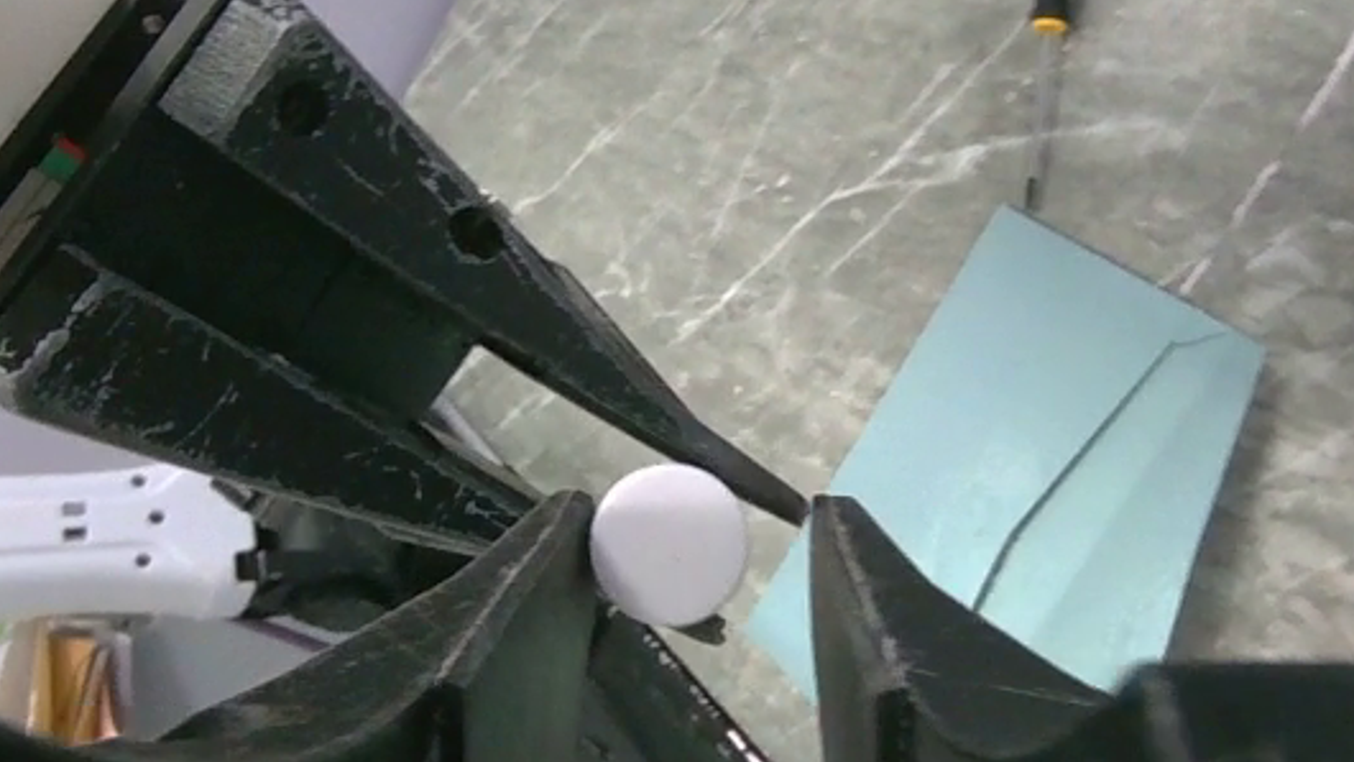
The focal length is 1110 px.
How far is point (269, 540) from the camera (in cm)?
47.7
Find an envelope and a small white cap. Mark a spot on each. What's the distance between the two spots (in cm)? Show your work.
Envelope: at (1041, 456), depth ~ 43.3 cm
Small white cap: at (670, 545), depth ~ 13.7 cm
Gap across the image ~ 12.4 cm
Depth gap = 43.3 - 13.7 = 29.6 cm
Total distance = sqrt(gap across the image**2 + depth gap**2) = sqrt(12.4**2 + 29.6**2) = 32.1 cm
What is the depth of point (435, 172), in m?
0.165
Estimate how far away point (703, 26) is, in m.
0.584
